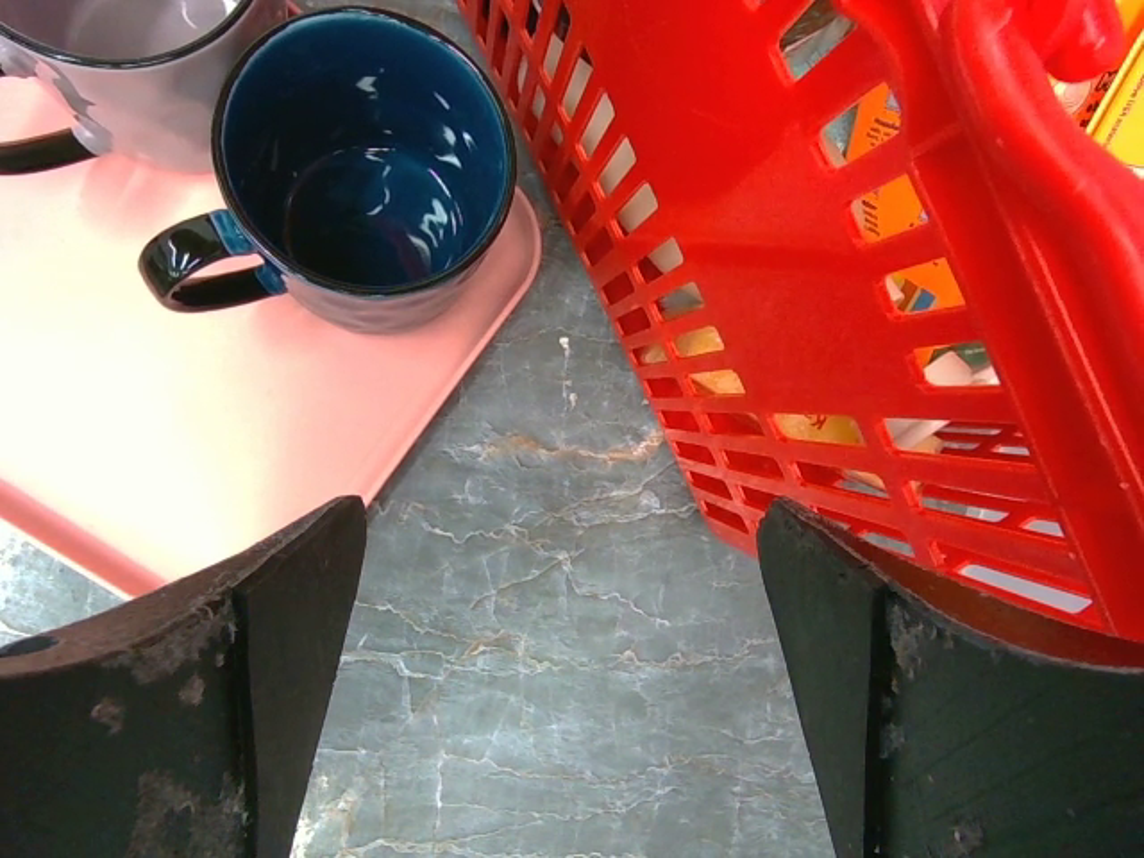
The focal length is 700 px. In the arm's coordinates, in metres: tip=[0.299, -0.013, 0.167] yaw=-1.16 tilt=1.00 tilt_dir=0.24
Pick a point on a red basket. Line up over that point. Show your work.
Red basket: pixel (665, 111)
Where the gripper would land: (469, 505)
Gap right in the image ~ 0.033 m
Gap up in the image ~ 0.101 m
Image right, in the arm's axes = (cos(yaw), sin(yaw)) = (cos(-1.16), sin(-1.16)) = (0.399, -0.917)
Image up, in the arm's axes = (-sin(yaw), cos(yaw)) = (0.917, 0.399)
Move = gap right * image right + gap up * image up = 0.033 * (0.399, -0.917) + 0.101 * (0.917, 0.399) = (0.106, 0.010) m
Goal = tip + move = (0.299, -0.013) + (0.106, 0.010) = (0.405, -0.003) m
Length of the move = sqrt(0.106**2 + 0.010**2) = 0.106 m
Lined up already (within 0.02 m)? 0.106 >= 0.02, so no
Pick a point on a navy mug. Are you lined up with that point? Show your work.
Navy mug: pixel (363, 147)
Where the gripper would land: (469, 505)
Gap right in the image ~ -0.045 m
Gap up in the image ~ 0.142 m
Image right, in the arm's axes = (cos(yaw), sin(yaw)) = (cos(-1.16), sin(-1.16)) = (0.399, -0.917)
Image up, in the arm's axes = (-sin(yaw), cos(yaw)) = (0.917, 0.399)
Move = gap right * image right + gap up * image up = -0.045 * (0.399, -0.917) + 0.142 * (0.917, 0.399) = (0.112, 0.098) m
Goal = tip + move = (0.299, -0.013) + (0.112, 0.098) = (0.411, 0.085) m
Length of the move = sqrt(0.112**2 + 0.098**2) = 0.149 m
Lined up (within 0.02 m)? 0.149 >= 0.02, so no
